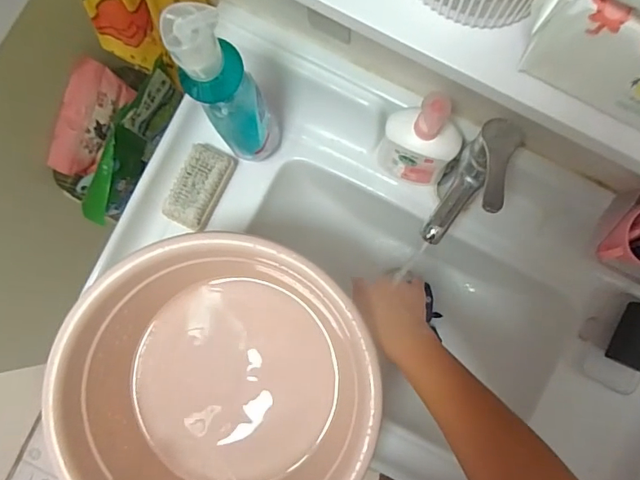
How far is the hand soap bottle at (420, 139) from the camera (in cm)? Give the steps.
Opposite edges: (429, 94), (428, 186)
Real size ≈ 11.7 cm
Size in the image = √((429 - 428)² + (186 - 94)²) = 92 px
Focal length ≈ 460 px
Distance = focal length × real size / size in the image = 460 × 11.7 / 92 = 58.5 cm
